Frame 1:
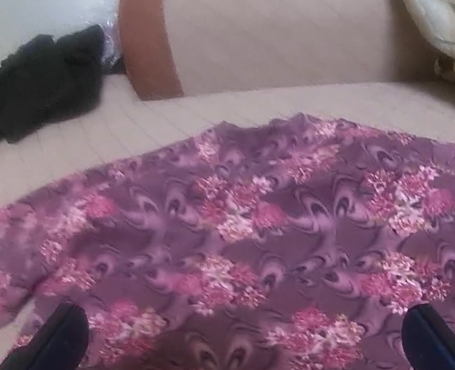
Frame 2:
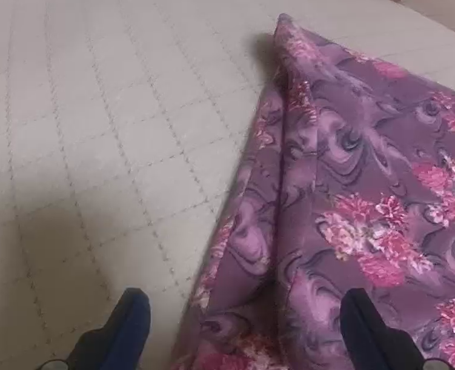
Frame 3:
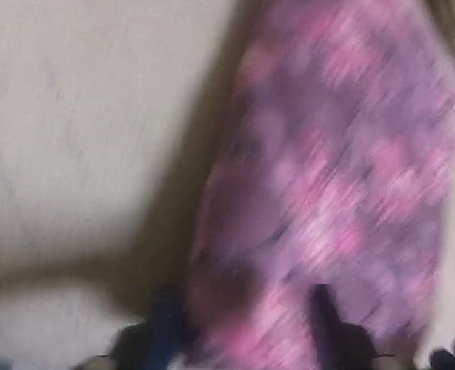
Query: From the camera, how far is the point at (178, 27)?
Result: Looks like 21.8 cm.
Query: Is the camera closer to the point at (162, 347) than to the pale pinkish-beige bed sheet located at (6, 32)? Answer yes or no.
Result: Yes
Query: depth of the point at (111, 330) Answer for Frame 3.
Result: The camera is 16.5 cm from the point at (111, 330).
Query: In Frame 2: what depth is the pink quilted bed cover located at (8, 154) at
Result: Roughly 21.7 cm from the viewpoint.
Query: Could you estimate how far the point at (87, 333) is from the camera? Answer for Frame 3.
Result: I'd estimate 15.8 cm.
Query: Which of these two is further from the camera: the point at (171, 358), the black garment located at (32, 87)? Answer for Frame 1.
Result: The black garment located at (32, 87) is farther.
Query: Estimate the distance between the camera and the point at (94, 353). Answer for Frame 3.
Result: Its depth is about 15.7 cm.
